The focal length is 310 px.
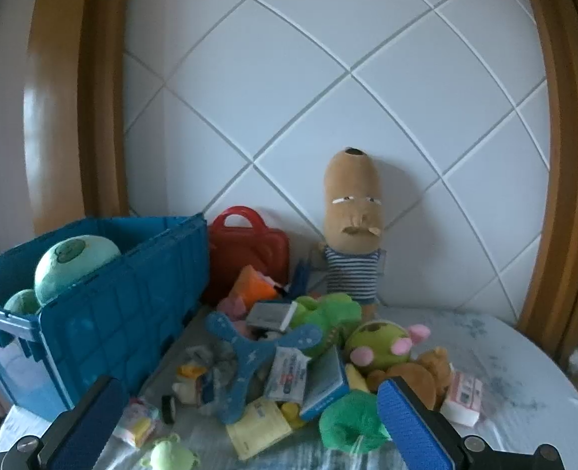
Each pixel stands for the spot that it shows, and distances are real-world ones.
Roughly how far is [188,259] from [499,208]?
983mm

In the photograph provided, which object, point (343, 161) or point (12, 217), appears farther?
point (12, 217)

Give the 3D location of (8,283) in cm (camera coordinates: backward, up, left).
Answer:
(-48.2, -7.9, 63.8)

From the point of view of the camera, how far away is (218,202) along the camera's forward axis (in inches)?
38.09

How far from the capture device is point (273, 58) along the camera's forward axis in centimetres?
84.1

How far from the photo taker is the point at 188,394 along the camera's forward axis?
50.3 cm

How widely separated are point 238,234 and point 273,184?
0.196 meters

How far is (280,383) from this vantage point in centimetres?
50.2

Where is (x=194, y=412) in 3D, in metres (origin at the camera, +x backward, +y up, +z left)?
(-0.486, -0.329, 0.173)

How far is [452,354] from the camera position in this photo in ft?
2.290

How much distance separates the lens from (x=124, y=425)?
0.384 m

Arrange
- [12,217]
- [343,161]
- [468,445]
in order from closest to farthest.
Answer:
1. [468,445]
2. [343,161]
3. [12,217]

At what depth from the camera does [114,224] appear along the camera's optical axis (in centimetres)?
82.8

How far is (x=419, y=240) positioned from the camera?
929 mm

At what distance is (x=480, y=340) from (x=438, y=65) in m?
0.844

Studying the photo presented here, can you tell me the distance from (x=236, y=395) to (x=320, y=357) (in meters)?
0.200

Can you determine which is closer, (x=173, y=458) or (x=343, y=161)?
(x=173, y=458)

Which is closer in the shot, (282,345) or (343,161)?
(282,345)

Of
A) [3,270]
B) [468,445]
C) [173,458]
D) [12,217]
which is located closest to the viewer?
[468,445]

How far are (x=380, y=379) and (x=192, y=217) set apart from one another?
0.561 metres

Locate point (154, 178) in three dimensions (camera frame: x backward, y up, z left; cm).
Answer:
(-96.4, 20.3, 44.5)

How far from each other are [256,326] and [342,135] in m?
0.600

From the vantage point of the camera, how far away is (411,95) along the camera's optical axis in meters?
0.827
